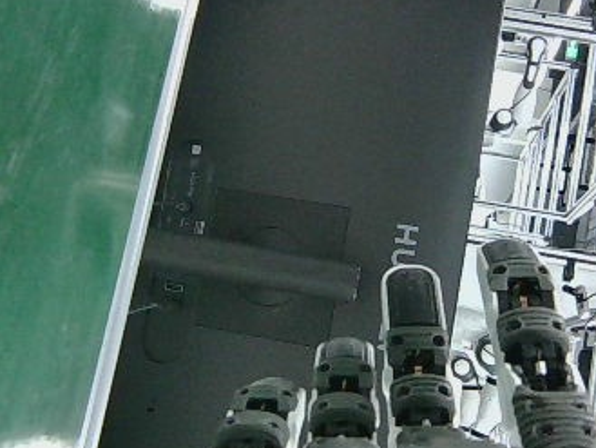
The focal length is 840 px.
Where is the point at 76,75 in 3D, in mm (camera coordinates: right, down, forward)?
(-56, -38, 220)

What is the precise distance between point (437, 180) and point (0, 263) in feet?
1.741

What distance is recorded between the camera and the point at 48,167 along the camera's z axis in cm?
21.2

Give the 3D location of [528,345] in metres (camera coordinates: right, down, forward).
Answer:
(0.055, 0.029, 0.197)

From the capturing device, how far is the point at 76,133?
227 millimetres

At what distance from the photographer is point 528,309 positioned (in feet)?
0.646

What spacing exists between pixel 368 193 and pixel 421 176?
46 mm

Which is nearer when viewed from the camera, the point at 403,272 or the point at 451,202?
the point at 403,272

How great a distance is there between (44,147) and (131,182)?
7.4 cm

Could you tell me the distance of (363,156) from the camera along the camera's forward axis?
710 millimetres

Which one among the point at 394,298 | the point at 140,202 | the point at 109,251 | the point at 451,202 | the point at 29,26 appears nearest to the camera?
the point at 29,26

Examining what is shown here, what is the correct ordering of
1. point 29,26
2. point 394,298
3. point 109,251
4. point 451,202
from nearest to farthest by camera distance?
point 29,26 → point 394,298 → point 109,251 → point 451,202

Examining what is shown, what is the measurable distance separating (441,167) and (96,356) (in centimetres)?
46.4

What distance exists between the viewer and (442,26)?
2.328ft

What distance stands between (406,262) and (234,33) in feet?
0.843

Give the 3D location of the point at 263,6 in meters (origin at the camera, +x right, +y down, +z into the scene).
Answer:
(-0.030, -0.193, 0.753)

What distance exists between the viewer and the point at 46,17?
0.643 feet

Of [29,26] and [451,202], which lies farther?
[451,202]

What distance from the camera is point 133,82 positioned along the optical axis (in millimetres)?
265

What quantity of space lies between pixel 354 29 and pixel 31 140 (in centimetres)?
56.0

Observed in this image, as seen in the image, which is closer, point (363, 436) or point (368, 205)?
point (363, 436)

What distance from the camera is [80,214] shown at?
240 millimetres

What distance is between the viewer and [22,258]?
0.208 m
